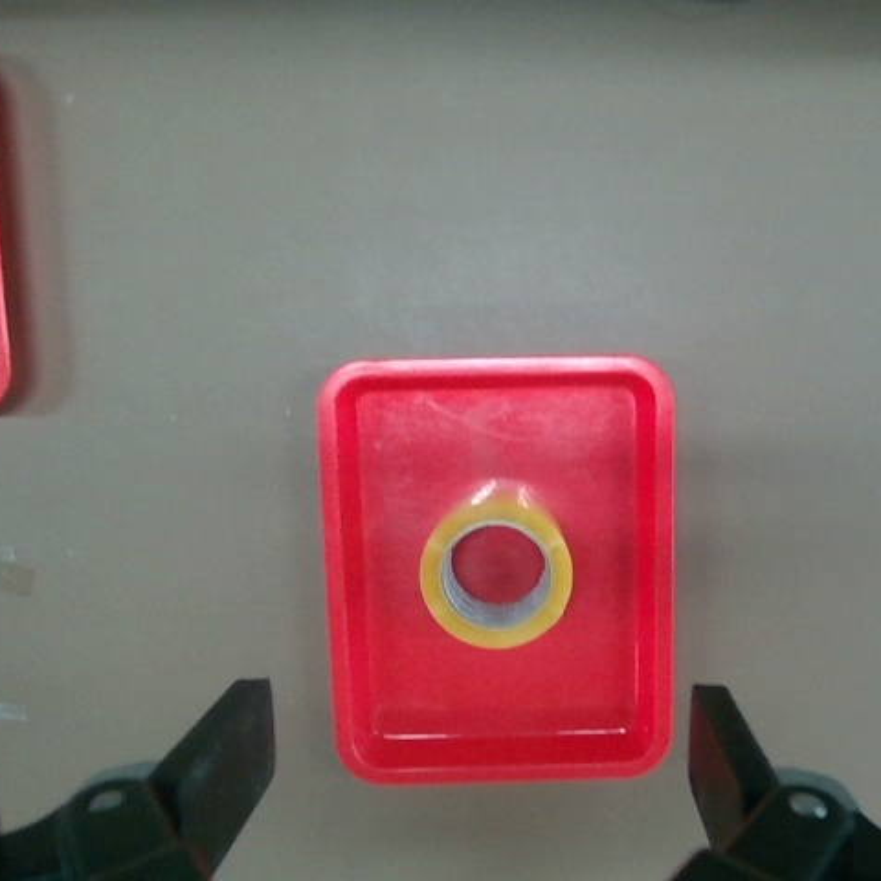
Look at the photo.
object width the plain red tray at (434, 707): 27 cm
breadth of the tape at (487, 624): 11 cm
